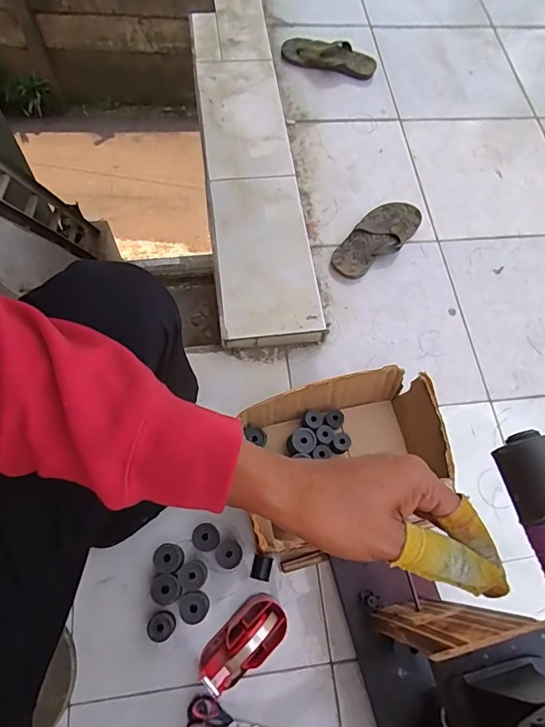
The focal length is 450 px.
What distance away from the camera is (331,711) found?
693 millimetres

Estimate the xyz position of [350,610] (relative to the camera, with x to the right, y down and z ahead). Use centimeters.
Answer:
(11.6, 36.9, 67.5)

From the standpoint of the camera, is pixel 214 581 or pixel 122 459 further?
pixel 214 581

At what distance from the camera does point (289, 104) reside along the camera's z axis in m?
1.176

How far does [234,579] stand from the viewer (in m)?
0.755

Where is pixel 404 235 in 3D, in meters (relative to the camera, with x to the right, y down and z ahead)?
(0.302, -0.293, 1.034)

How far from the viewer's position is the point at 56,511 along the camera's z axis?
44.0 centimetres

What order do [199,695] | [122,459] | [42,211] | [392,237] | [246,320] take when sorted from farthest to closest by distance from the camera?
1. [42,211]
2. [392,237]
3. [246,320]
4. [199,695]
5. [122,459]

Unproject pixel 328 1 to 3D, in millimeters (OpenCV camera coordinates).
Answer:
(165, -1059, 1322)

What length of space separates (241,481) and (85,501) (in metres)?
0.234

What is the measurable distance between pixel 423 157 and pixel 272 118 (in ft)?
1.295

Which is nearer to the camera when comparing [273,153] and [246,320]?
[246,320]

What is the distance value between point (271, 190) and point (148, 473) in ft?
2.779

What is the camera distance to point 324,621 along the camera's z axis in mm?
735

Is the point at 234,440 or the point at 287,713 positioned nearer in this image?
the point at 234,440

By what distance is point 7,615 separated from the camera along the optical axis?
0.432m

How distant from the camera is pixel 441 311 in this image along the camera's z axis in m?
0.970

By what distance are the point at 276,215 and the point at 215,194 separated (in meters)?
0.156

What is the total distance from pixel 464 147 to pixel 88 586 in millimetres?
1294

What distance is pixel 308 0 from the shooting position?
1338 millimetres

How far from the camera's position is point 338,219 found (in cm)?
104.8

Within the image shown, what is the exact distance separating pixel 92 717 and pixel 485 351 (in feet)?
3.059

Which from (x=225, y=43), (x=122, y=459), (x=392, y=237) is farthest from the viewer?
(x=225, y=43)
